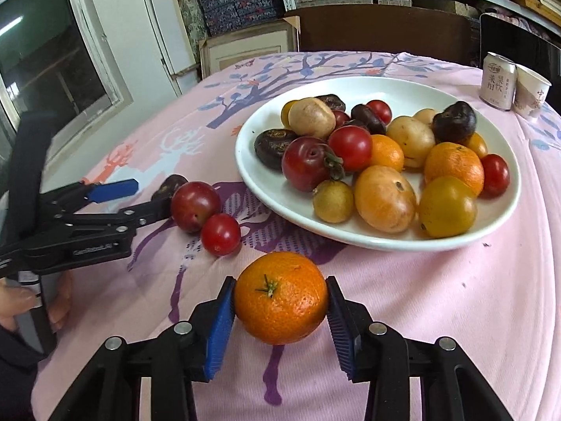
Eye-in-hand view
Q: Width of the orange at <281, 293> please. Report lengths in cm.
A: 4.3
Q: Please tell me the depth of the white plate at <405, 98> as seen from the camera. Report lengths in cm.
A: 23.9
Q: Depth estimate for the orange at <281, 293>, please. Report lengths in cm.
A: 10.0
